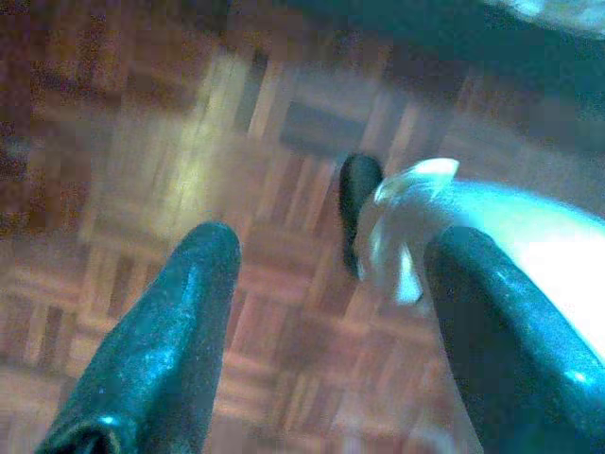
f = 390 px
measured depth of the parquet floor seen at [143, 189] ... 60.5cm
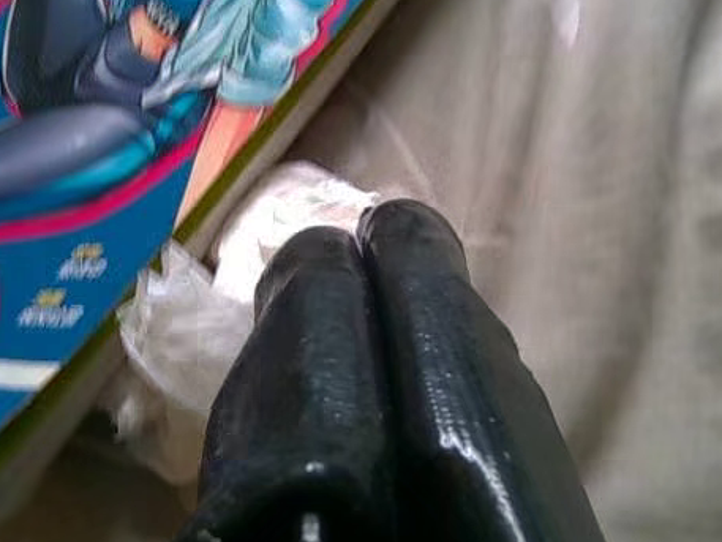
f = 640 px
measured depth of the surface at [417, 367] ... 6.4cm
